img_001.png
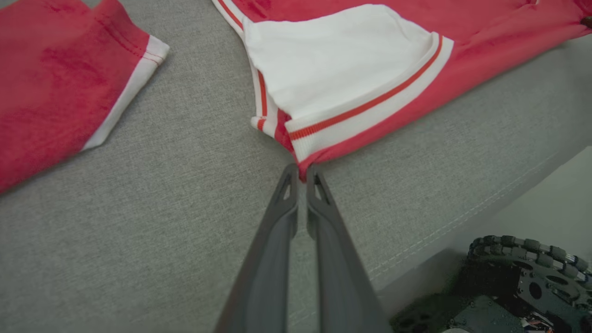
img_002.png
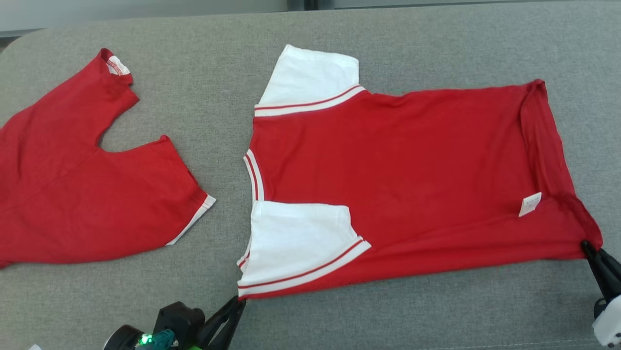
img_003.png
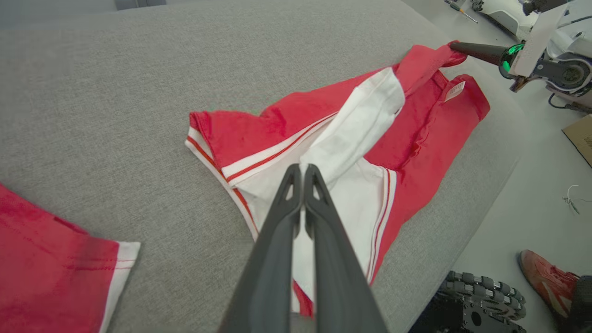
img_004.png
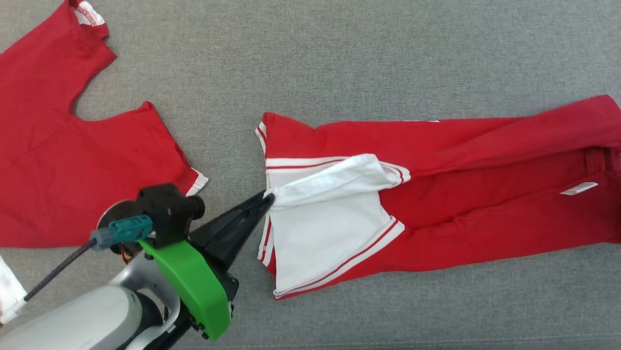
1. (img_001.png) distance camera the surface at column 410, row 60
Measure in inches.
6.8 in
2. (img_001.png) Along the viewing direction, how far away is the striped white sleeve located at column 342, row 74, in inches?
6.1 in
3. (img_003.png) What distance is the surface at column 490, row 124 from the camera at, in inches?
15.3 in
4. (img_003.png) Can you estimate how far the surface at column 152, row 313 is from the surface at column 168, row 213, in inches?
2.6 in
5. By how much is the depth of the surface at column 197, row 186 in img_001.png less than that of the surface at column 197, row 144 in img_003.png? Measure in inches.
2.1 in
